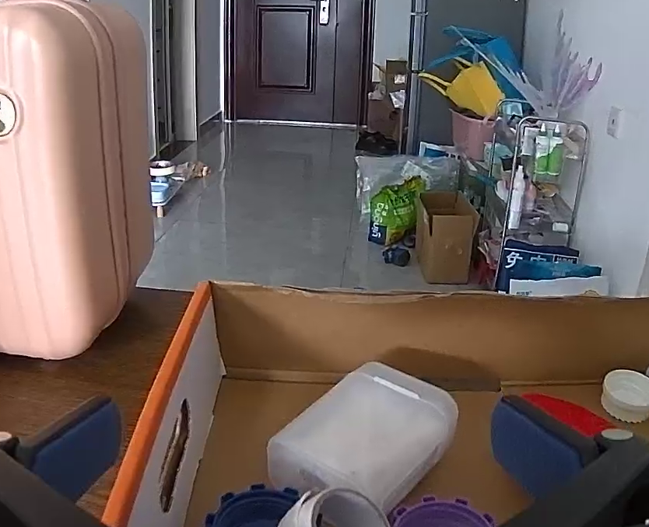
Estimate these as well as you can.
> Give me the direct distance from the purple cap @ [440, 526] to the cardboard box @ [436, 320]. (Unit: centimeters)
13.5
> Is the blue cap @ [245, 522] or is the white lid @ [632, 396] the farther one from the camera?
white lid
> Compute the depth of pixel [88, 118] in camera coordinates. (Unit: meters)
0.305
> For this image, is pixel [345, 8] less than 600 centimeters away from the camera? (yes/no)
yes
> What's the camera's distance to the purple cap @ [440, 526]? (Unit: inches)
9.6
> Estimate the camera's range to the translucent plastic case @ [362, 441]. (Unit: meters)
0.266
